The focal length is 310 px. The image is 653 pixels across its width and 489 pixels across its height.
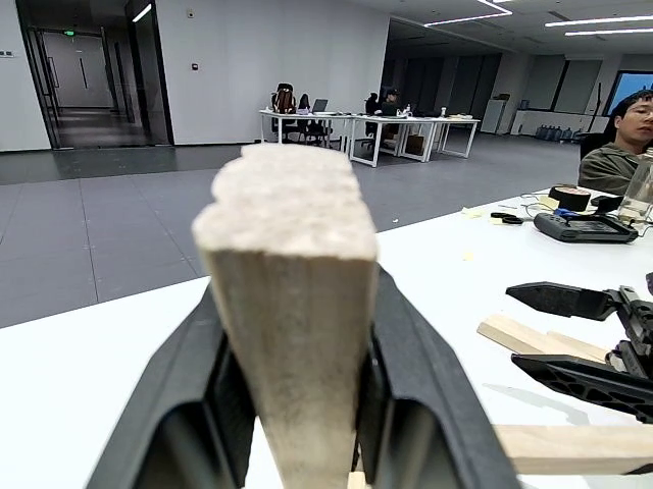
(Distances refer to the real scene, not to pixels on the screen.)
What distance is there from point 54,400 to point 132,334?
0.096 metres

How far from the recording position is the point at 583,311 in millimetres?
275

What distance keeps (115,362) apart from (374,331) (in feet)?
1.228

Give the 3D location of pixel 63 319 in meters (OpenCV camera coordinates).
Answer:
(-0.324, 0.082, 0.387)

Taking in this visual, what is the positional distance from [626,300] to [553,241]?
23.09 inches

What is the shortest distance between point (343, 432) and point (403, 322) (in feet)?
0.104

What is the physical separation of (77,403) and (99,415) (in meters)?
0.029

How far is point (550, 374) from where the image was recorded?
0.222m

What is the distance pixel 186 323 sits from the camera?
6.3 centimetres

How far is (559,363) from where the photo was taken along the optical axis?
21.8 cm

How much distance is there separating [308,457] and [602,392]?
0.234 meters

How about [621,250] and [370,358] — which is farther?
[621,250]

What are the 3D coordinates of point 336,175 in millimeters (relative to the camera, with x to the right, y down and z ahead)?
(3, -17, 68)

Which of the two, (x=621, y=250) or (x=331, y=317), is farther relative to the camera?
(x=621, y=250)

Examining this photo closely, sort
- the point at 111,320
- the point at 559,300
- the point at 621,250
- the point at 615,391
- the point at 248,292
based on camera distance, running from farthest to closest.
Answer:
the point at 621,250 → the point at 111,320 → the point at 559,300 → the point at 615,391 → the point at 248,292

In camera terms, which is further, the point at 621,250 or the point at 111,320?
the point at 621,250

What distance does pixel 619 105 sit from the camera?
1217 mm

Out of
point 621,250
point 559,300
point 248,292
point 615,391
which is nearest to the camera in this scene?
point 248,292

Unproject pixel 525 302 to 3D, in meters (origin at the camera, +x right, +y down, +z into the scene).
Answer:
(0.198, 0.046, 0.300)

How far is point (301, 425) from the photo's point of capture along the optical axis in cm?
7.1

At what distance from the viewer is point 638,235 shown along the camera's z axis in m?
0.762

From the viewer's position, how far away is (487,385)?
337 mm

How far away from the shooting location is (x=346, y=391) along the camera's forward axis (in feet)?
0.208
